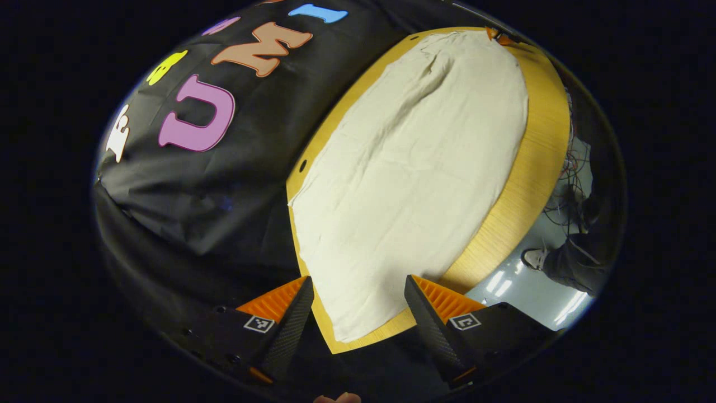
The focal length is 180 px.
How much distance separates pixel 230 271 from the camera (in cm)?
57.0

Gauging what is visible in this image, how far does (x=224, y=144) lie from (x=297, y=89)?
1.151ft

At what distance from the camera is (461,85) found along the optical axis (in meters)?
0.169

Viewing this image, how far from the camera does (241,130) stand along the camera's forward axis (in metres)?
0.483

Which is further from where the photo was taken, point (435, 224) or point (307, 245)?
point (307, 245)

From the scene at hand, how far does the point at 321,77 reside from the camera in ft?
1.681

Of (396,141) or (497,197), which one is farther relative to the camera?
(396,141)

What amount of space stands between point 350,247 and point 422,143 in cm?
20.0

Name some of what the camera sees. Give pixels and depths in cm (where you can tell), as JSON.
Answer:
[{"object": "wooden table", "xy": [531, 167]}, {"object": "black cloth wall", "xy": [213, 184], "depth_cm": 50.7}, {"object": "grey floor", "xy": [503, 280]}]

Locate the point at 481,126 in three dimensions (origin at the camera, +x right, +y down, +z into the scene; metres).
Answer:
(0.140, -0.102, 0.148)

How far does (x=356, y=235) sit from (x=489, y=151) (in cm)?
22.0

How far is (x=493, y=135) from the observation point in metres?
0.136

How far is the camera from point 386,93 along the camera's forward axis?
329 mm

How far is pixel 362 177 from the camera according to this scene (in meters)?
0.297

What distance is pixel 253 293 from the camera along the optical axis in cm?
53.5

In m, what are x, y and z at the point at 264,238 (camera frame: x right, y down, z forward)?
(-0.408, 0.160, 0.696)

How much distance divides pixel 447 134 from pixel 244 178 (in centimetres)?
67.9

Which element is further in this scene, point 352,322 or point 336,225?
point 336,225
